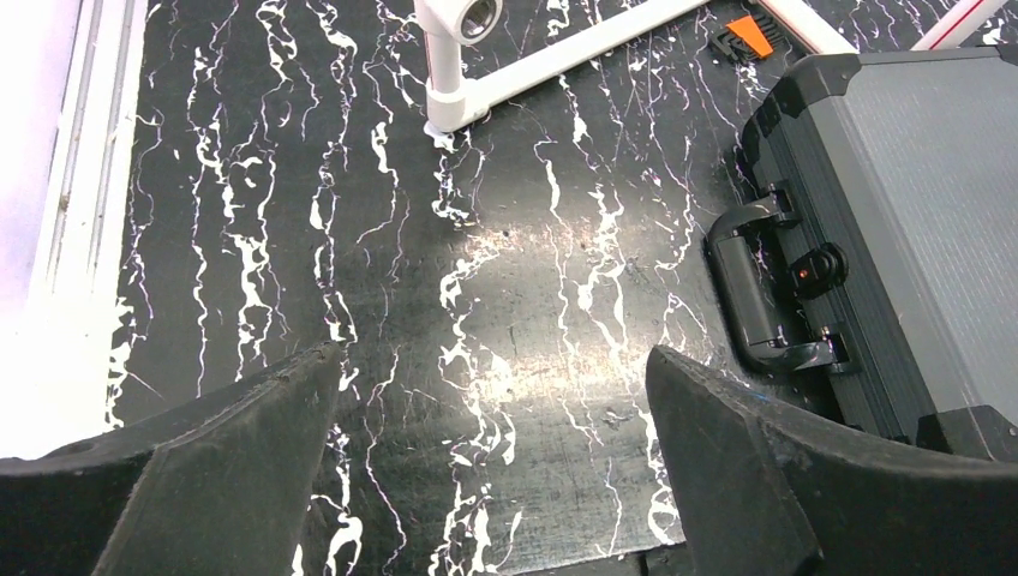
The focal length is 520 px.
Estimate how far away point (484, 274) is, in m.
0.41
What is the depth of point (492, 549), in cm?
34.2
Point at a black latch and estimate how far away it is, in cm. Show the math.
Location: (821, 267)
Edge pixels: (793, 285), (844, 257)
Span in the image = √((844 − 793)² + (285 − 257)²) = 58 px
Physical span ≈ 4.0 cm
Depth = focal length × physical span / span in the image = 520 × 4.0 / 58 = 35.9 cm
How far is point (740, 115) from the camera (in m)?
0.49
